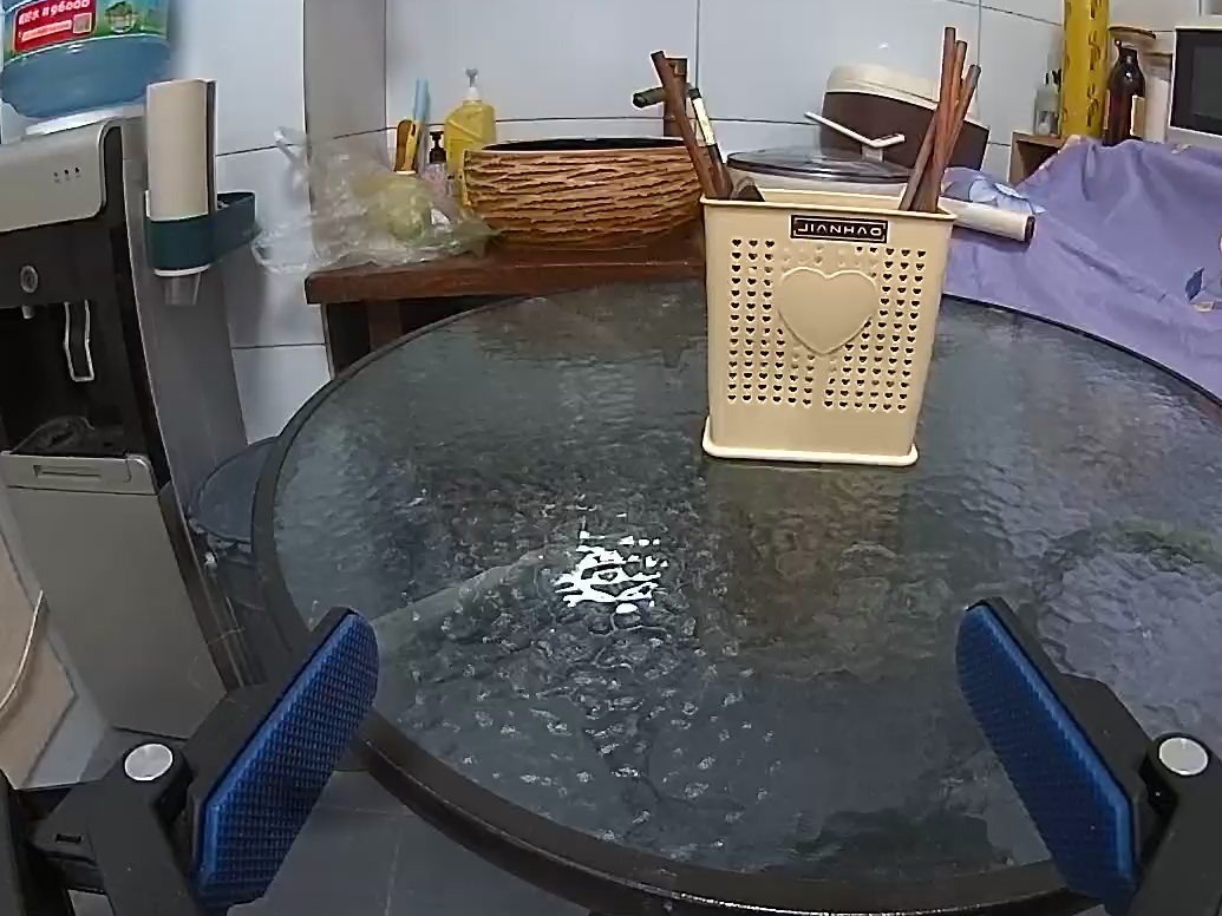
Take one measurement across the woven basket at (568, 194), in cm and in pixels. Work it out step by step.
Real span ≈ 14.7 cm
Edge pixels: (580, 140), (585, 247)
Apparent span = √((585 - 580)² + (247 - 140)²) = 107 px
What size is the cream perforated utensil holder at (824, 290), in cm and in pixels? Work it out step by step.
Real span ≈ 13.1 cm
Edge pixels: (709, 322), (934, 332)
Apparent span = √((934 - 709)² + (332 - 322)²) = 225 px
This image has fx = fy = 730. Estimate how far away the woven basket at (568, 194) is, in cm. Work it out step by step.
Distance from the camera = focal length · real span / apparent span = 730 · 14.7 / 107 = 100.3 cm
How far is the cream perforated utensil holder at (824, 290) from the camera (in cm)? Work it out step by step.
Distance from the camera = focal length · real span / apparent span = 730 · 13.1 / 225 = 42.5 cm
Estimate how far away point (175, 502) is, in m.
0.788
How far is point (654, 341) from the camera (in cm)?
65.0
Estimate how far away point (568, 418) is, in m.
0.503
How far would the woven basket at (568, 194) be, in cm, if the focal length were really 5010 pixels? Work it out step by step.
Distance from the camera = focal length · real span / apparent span = 5010 · 14.7 / 107 = 688.3 cm
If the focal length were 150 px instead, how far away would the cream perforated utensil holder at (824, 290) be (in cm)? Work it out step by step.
Distance from the camera = focal length · real span / apparent span = 150 · 13.1 / 225 = 8.7 cm
